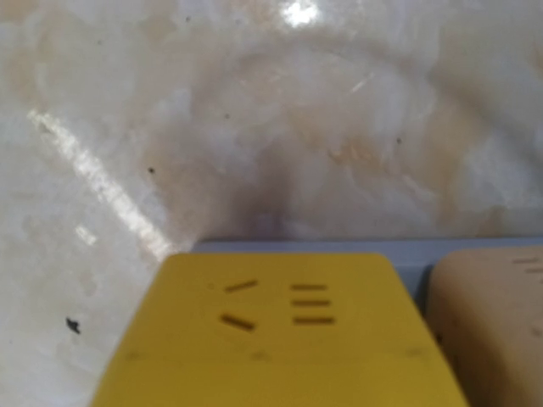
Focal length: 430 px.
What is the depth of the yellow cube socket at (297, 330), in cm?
7.8
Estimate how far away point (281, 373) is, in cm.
6.3
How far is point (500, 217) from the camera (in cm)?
14.1
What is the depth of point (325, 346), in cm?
6.9
